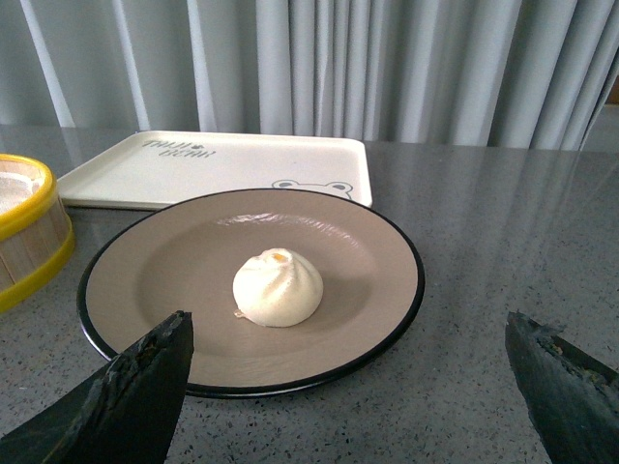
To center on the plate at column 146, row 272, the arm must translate left.
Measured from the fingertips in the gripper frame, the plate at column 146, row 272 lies 4.9 inches left, 3.5 inches down and 5.8 inches forward.
